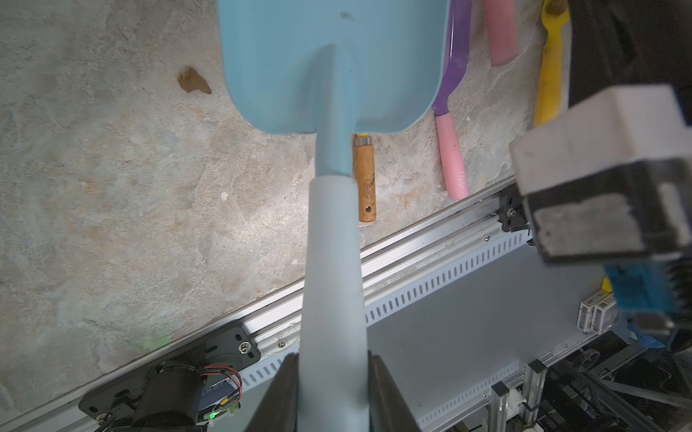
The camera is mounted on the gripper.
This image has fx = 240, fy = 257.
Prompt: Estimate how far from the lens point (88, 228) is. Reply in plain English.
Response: The camera sees point (88, 228) at a depth of 0.223 m.

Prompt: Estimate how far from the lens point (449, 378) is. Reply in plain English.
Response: The camera sees point (449, 378) at a depth of 0.527 m.

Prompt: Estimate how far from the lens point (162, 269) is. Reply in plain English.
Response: The camera sees point (162, 269) at a depth of 0.257 m.

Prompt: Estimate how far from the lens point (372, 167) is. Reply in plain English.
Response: The camera sees point (372, 167) at a depth of 0.264 m.

